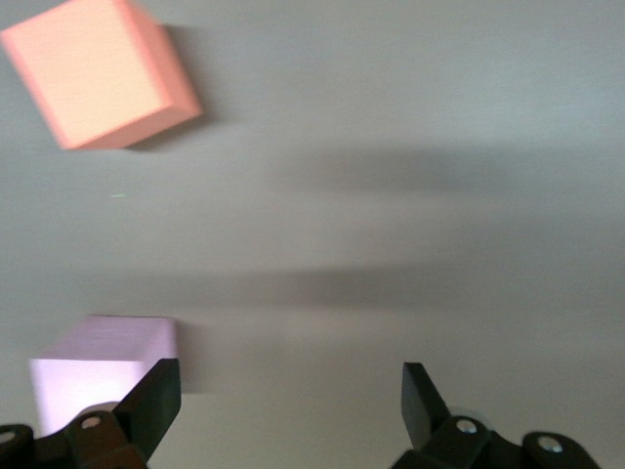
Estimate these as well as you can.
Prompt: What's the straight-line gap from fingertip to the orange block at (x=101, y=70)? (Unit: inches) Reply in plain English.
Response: Distance from the fingertips to the orange block at (x=101, y=70): 7 inches.

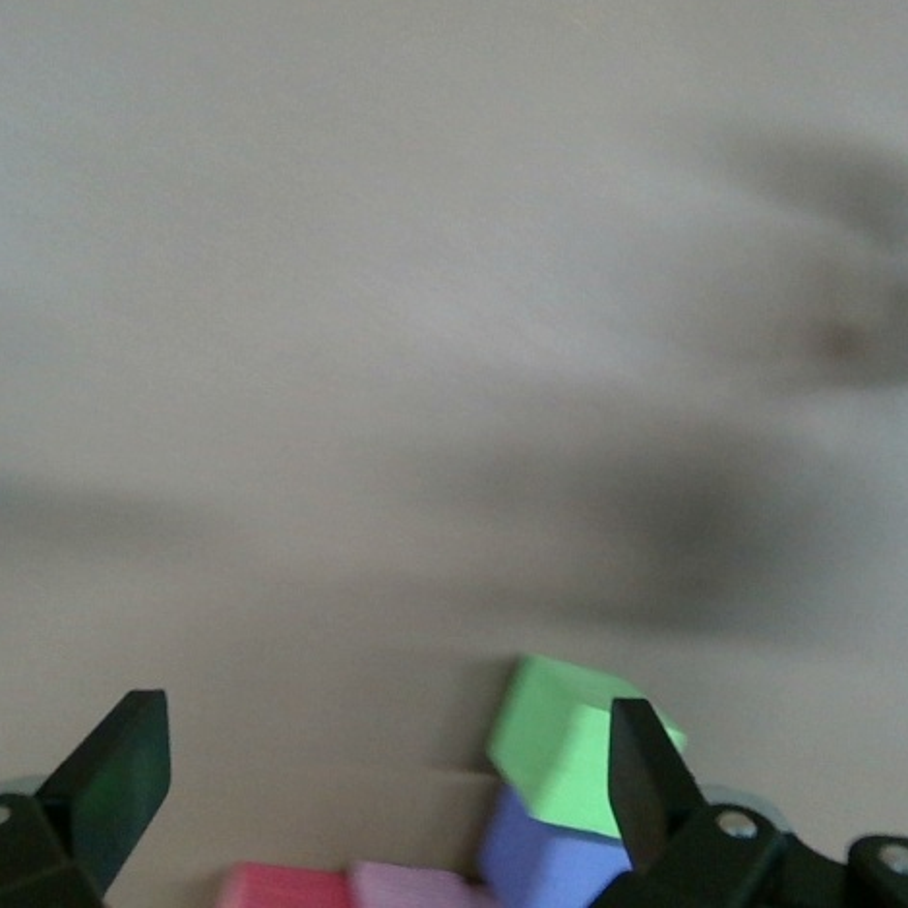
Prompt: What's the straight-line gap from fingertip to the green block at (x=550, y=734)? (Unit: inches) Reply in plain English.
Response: Distance from the fingertips to the green block at (x=550, y=734): 9 inches.

